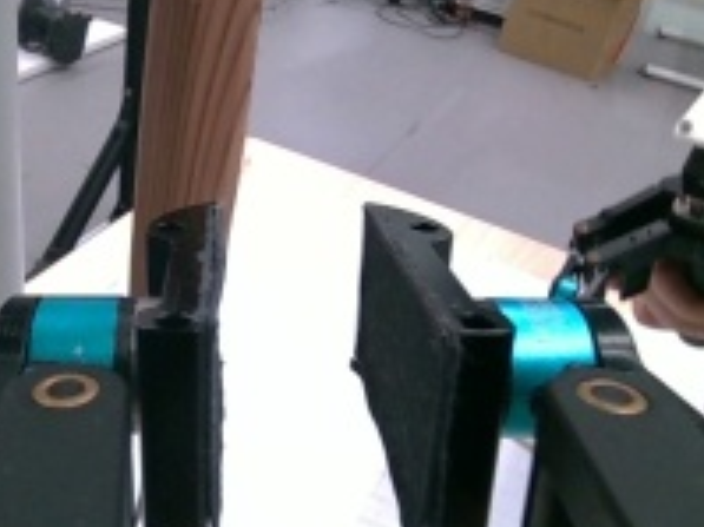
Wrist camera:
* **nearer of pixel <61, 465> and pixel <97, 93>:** Pixel <61, 465>.
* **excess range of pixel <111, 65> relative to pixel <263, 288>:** 182.1cm.
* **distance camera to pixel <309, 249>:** 73.5cm.
